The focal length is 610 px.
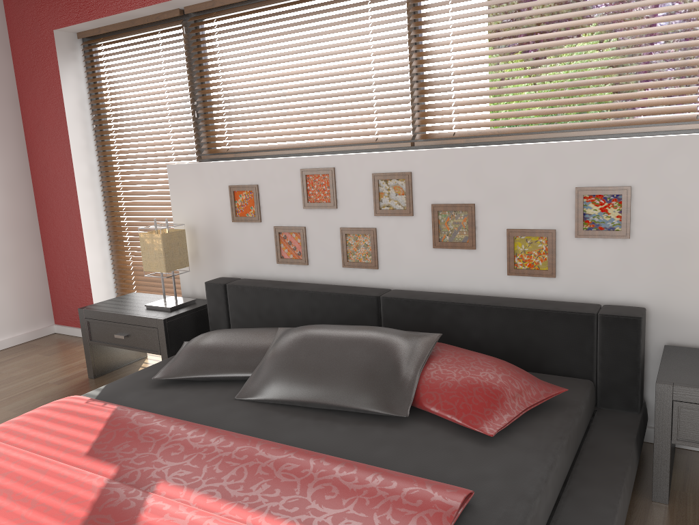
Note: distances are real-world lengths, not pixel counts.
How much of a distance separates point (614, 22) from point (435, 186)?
0.99 m

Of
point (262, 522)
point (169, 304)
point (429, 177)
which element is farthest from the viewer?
point (169, 304)

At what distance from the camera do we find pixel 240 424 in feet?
6.93

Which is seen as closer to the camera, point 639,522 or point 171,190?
point 639,522

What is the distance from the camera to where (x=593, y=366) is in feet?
7.58

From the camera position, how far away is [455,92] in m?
2.91

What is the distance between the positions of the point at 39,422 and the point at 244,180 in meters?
1.57

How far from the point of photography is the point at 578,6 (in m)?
2.51

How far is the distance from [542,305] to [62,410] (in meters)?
1.88

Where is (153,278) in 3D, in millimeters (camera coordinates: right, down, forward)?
(-1360, 111, 4194)

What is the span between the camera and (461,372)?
2103 mm

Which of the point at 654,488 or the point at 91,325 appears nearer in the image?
the point at 654,488

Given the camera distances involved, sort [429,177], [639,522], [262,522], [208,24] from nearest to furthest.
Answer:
[262,522] → [639,522] → [429,177] → [208,24]

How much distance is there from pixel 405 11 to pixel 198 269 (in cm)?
181

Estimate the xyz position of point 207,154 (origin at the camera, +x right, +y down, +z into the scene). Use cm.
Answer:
(-88, -67, 375)

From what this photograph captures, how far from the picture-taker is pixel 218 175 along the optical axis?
3.33 meters

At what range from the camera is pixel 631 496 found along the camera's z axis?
208 cm

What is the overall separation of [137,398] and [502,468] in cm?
144

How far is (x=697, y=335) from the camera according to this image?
7.46 ft

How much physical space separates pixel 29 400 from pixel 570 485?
279 cm

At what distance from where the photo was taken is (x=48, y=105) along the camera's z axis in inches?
162

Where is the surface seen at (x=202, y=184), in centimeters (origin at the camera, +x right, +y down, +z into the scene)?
(-83, -44, 340)

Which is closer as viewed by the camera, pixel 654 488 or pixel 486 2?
pixel 654 488
